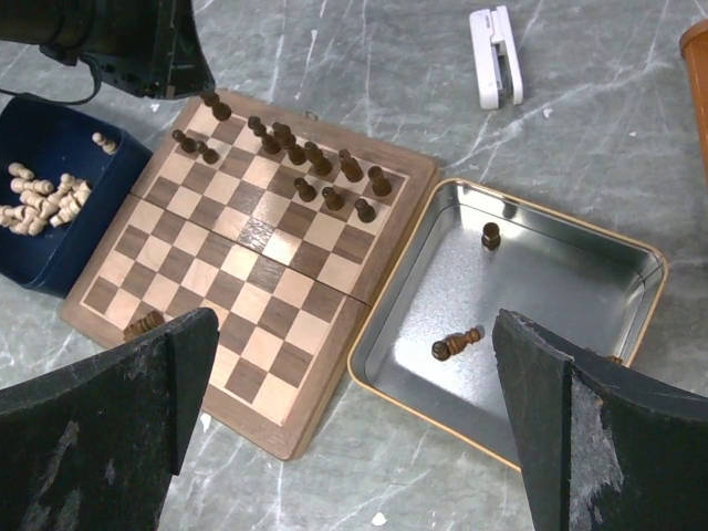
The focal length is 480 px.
In 3D, how far are the fingertips from the pawn seen at (382, 187)?
1) 1232 millimetres 2) 468 millimetres 3) 289 millimetres 4) 760 millimetres
3
The board seen at (216, 242) is to the right of the end effector, true?
1) No 2) Yes
1
How much more forward travel do the fingers need to be level with the board seen at (216, 242)?
1) 228 millimetres 2) 464 millimetres
1
